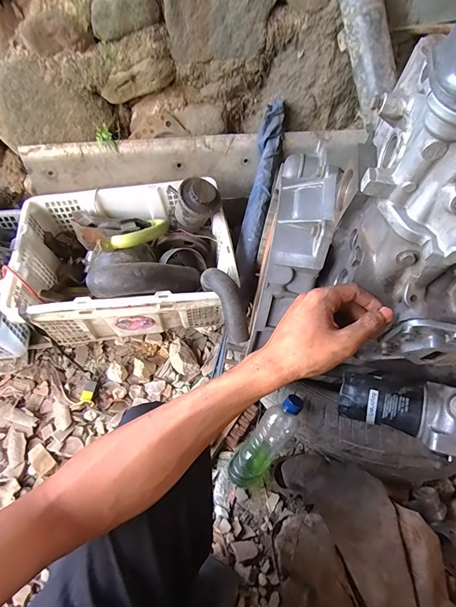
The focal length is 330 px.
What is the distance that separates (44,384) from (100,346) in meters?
0.16

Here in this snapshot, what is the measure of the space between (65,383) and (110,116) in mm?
662

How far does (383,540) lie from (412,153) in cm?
53.1

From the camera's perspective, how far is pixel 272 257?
44.1 centimetres

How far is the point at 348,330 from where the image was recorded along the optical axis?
0.31 metres

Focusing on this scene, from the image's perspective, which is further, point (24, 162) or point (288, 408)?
point (24, 162)

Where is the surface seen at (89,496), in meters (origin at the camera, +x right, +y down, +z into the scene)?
(-0.122, 0.170, 0.289)

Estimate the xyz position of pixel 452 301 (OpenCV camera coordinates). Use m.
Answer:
(0.244, -0.002, 0.358)

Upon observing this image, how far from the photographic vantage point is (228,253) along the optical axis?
0.72m

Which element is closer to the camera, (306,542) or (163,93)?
(306,542)

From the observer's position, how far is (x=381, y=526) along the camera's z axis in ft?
1.62

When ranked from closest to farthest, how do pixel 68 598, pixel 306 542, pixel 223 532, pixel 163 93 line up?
pixel 68 598, pixel 306 542, pixel 223 532, pixel 163 93

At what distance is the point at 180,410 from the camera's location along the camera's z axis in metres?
0.31

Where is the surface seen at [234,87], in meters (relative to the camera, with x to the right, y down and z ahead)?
(0.017, -0.514, 0.782)

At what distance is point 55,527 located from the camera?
0.28m

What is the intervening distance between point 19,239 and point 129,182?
300mm

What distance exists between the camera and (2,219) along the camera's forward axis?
0.82 meters

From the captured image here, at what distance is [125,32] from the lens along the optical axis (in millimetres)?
692

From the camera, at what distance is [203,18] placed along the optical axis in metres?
0.69

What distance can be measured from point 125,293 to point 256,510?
50.0 cm

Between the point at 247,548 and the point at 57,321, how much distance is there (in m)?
0.57

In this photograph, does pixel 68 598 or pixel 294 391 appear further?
pixel 294 391

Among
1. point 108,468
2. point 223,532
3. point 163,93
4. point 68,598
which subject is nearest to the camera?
point 108,468
